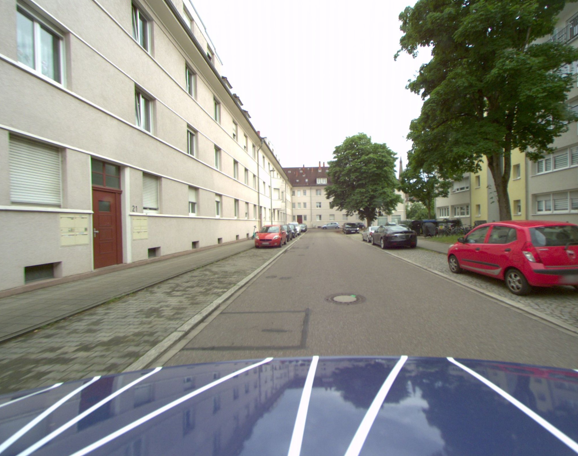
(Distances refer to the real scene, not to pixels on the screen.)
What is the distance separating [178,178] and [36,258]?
6594 millimetres

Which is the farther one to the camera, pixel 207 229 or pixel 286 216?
pixel 286 216

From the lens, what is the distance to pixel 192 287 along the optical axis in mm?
7281

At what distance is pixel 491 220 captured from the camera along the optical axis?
21.8 meters

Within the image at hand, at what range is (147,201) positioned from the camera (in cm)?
1046

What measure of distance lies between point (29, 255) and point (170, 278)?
3.01 metres

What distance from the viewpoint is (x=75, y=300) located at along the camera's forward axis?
20.1 feet

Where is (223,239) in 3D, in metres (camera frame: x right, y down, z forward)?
(-4.14, 0.78, 17.75)

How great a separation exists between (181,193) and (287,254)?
19.5 feet

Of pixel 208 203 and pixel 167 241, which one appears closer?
pixel 167 241

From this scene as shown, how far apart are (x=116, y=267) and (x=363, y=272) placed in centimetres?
793

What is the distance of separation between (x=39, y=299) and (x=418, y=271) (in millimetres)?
10092

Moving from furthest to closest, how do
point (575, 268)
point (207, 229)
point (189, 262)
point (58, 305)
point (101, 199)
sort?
point (207, 229) → point (189, 262) → point (101, 199) → point (58, 305) → point (575, 268)

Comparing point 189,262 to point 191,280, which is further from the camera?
point 189,262

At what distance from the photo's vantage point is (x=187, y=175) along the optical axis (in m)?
13.0

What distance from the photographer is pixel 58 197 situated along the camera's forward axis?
23.3ft

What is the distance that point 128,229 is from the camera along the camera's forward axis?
9.26 meters

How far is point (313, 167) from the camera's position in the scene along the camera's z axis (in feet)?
220

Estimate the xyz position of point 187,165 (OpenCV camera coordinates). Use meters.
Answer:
(-4.78, -3.03, 13.27)

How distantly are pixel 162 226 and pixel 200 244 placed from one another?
342 centimetres

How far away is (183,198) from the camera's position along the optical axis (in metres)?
12.8

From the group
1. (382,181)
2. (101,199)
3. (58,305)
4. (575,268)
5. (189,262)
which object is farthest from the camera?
(382,181)

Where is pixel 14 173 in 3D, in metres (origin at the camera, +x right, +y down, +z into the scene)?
(-5.74, -1.17, 6.20)
